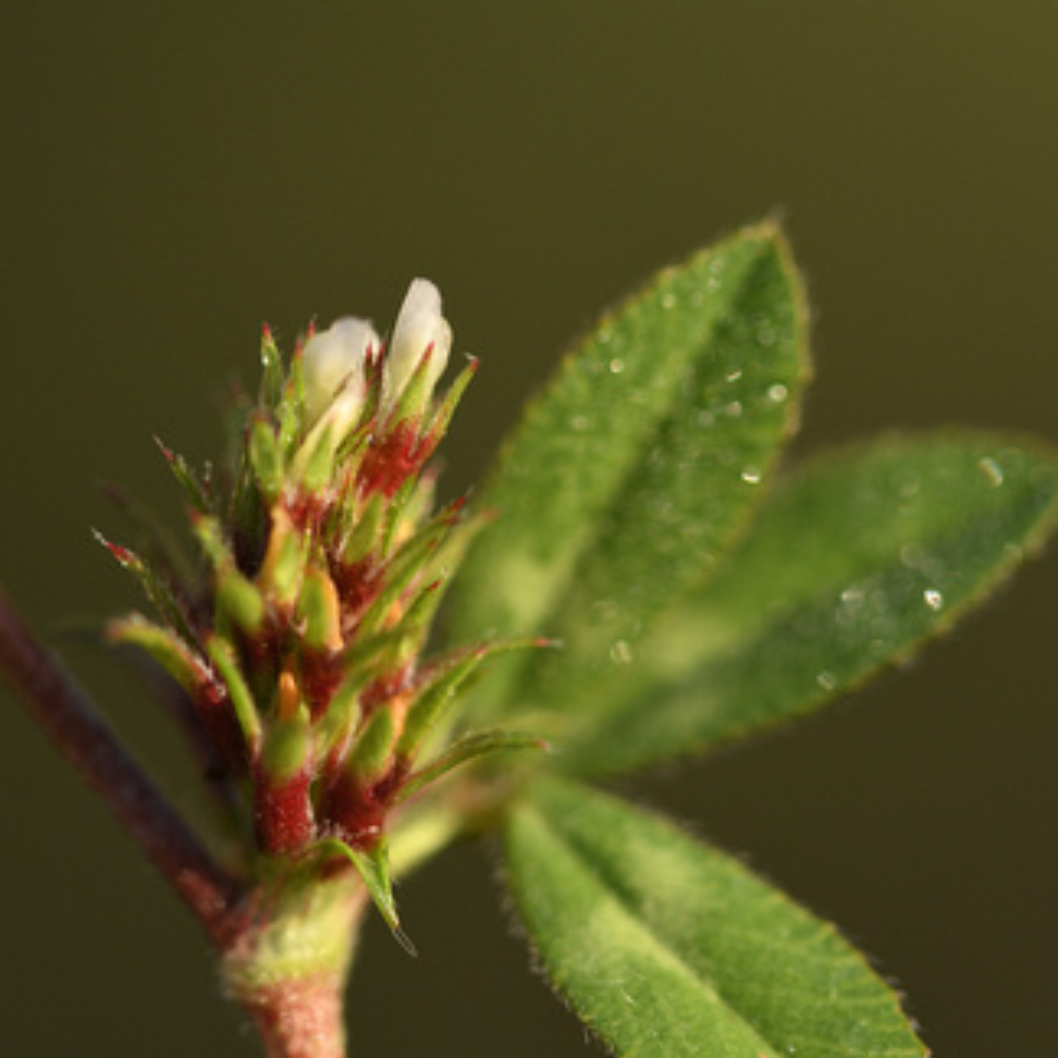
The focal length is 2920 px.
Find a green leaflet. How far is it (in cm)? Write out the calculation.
Position in the image: (827, 589)
Endpoints: (560, 765), (1056, 452)
Size in the image = sqrt((1056 - 560)^2 + (765 - 452)^2) = 587 px
Physical size: about 1.2 cm
Distance = focal length * physical size / size in the image = 2920 * 1.2 / 587 = 6.0 cm
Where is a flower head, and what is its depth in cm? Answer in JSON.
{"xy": [324, 595], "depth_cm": 4.9}
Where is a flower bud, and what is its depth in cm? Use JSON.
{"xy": [416, 344], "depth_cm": 5.1}
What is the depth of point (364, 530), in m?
0.050
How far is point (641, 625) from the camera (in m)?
0.061
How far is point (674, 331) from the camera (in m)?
0.059
